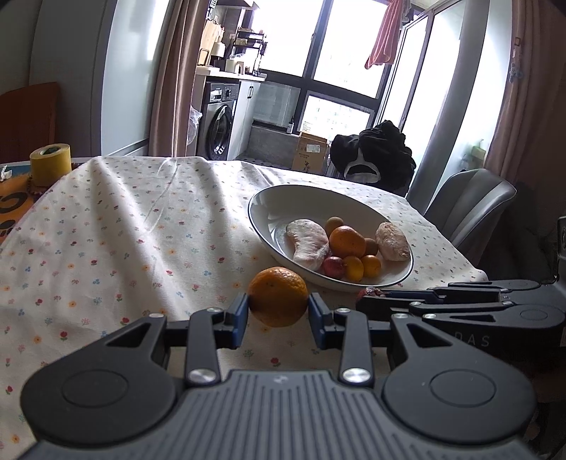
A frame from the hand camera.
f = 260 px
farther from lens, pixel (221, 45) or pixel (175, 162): Pixel (221, 45).
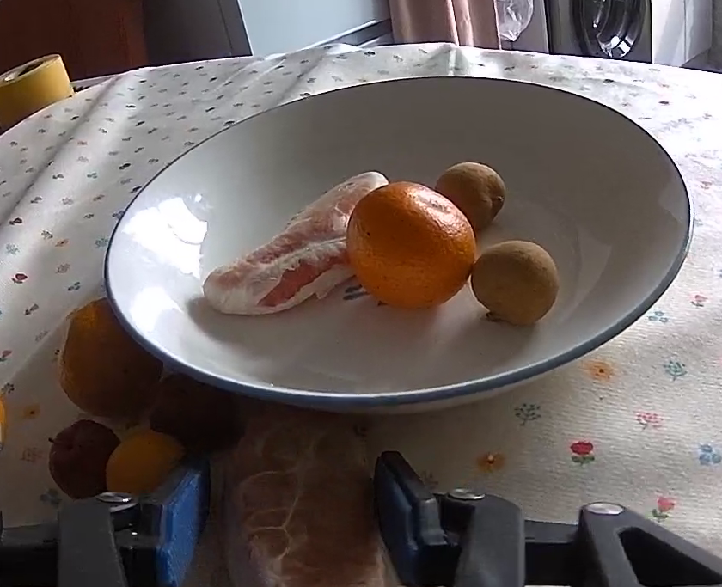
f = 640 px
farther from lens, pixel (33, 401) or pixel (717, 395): Pixel (33, 401).
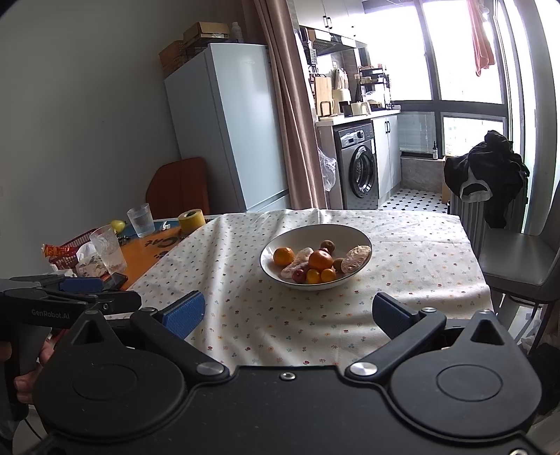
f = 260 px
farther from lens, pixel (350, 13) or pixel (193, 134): Pixel (350, 13).
